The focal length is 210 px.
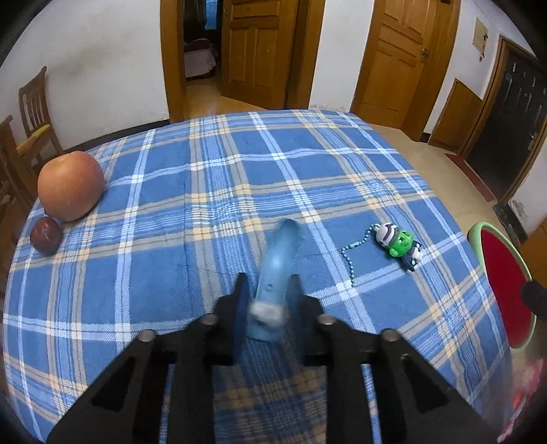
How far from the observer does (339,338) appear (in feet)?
0.217

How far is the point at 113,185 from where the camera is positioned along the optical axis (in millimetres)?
174

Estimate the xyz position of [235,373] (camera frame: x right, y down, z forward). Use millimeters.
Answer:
(-20, 82, 94)

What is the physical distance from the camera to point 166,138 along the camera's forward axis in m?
0.231

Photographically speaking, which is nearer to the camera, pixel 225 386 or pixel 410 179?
pixel 225 386

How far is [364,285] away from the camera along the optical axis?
0.133 m

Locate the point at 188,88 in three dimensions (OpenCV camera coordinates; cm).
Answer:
(-106.9, -176.7, 212.4)

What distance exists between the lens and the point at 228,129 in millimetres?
244

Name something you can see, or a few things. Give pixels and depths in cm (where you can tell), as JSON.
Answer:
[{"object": "small dark red fruit", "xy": [45, 236]}, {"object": "green toy", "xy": [398, 243], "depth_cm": 13.9}, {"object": "table", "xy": [212, 178], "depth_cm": 18.7}, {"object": "orange fruit", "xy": [70, 186]}]

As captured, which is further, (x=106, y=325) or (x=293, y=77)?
(x=293, y=77)

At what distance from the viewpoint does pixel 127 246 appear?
0.135 metres

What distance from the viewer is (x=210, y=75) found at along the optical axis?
2422 millimetres

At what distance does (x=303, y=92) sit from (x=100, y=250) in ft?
4.922

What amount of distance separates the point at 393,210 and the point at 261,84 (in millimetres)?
1798

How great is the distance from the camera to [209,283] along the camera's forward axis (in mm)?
126

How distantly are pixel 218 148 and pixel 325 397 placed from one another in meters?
0.243

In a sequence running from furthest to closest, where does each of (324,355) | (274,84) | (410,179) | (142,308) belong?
1. (274,84)
2. (410,179)
3. (142,308)
4. (324,355)

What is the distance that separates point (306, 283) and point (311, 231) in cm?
4.3
